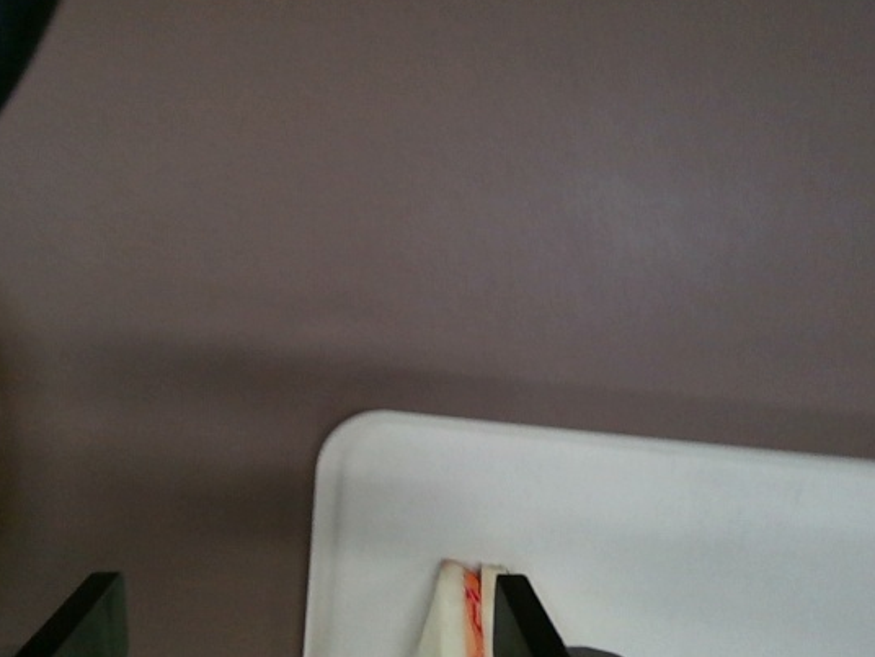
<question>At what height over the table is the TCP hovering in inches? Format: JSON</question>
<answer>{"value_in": 6.3}</answer>
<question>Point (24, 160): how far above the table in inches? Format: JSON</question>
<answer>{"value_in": 0.0}</answer>
